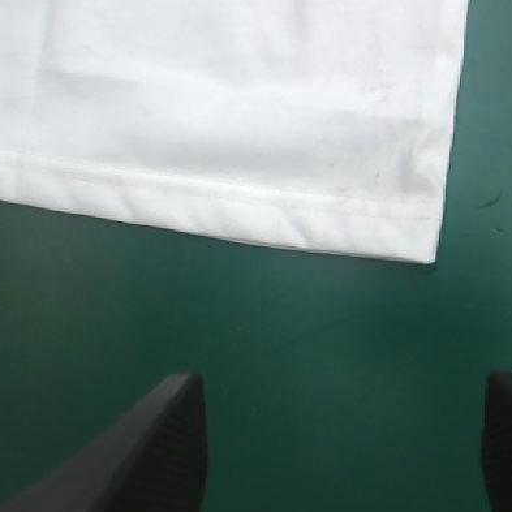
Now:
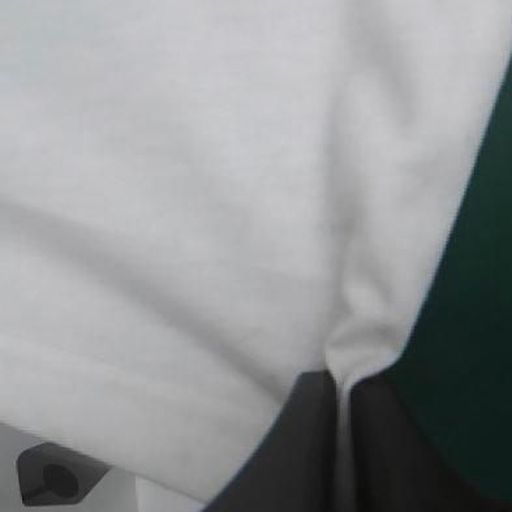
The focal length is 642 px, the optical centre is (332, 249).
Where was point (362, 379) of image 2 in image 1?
on the gripper
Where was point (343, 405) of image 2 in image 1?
on the gripper
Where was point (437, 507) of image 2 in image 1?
on the gripper
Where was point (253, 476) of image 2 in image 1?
on the gripper
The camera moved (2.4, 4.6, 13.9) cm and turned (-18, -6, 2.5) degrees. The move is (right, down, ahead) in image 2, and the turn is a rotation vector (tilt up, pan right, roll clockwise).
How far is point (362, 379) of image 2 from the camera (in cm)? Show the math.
Match in image 1: it moves with the camera, so can't triangulate
Depth by eye ≈ 11.4 cm
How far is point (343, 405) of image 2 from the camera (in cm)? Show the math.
Match in image 1: it moves with the camera, so can't triangulate
Depth by eye ≈ 10.7 cm
